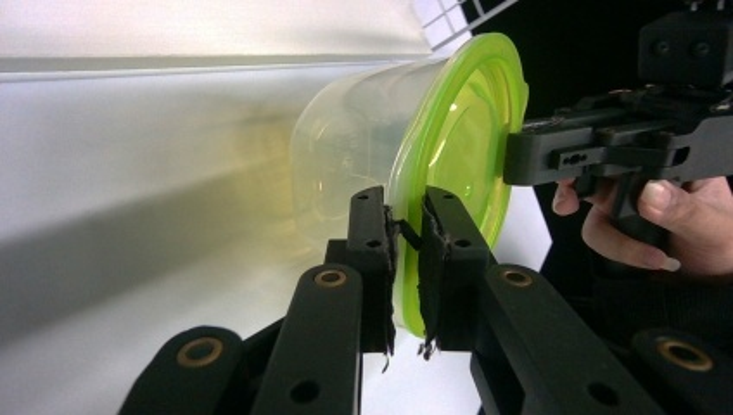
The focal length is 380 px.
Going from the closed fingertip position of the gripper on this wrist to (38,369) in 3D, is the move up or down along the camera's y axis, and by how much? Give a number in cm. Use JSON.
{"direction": "down", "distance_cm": 3.6}

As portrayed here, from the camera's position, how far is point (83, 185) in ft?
0.391

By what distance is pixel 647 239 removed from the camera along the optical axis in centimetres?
21.4

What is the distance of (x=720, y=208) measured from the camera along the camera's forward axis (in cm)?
19.4

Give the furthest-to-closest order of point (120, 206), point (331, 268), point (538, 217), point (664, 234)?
1. point (538, 217)
2. point (664, 234)
3. point (120, 206)
4. point (331, 268)

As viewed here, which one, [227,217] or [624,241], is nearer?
[227,217]

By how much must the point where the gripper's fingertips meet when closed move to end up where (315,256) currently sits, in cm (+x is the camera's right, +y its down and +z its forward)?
(-3.5, 1.6, 7.0)

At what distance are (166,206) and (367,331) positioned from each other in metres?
0.098

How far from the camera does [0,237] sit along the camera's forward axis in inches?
4.01

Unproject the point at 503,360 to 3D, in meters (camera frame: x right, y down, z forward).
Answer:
(0.024, 0.027, 0.066)

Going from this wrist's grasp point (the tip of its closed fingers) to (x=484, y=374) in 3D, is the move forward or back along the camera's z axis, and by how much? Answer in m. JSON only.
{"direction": "back", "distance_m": 0.045}

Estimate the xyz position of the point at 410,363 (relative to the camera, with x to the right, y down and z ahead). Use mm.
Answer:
(25, 90, 216)

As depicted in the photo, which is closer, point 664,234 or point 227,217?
point 227,217

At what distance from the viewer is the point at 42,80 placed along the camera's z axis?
118 mm

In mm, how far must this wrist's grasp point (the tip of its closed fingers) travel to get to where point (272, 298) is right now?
75

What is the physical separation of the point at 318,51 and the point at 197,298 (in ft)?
0.472

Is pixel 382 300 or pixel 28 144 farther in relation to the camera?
pixel 28 144

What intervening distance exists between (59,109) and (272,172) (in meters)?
0.081

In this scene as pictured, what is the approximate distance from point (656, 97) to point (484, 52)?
0.119 metres

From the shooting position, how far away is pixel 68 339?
10.7cm

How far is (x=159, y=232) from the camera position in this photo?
0.133 metres

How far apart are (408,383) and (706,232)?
176 mm

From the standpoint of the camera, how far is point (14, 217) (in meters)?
0.105

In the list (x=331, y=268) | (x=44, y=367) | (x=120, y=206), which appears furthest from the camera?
(x=120, y=206)

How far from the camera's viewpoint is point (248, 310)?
5.91 inches

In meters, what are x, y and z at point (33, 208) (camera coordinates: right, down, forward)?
(-0.097, 0.000, 0.108)

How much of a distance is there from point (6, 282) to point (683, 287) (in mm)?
309
